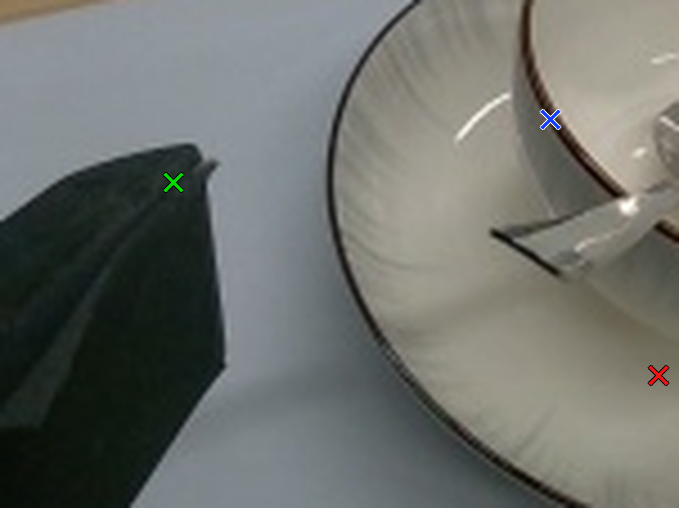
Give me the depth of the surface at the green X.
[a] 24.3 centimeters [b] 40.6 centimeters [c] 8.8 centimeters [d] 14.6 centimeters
[c] 8.8 centimeters
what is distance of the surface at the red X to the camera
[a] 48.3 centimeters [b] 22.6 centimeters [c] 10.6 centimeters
[b] 22.6 centimeters
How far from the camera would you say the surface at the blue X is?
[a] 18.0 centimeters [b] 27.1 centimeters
[a] 18.0 centimeters
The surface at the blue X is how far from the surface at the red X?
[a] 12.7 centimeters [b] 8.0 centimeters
[b] 8.0 centimeters
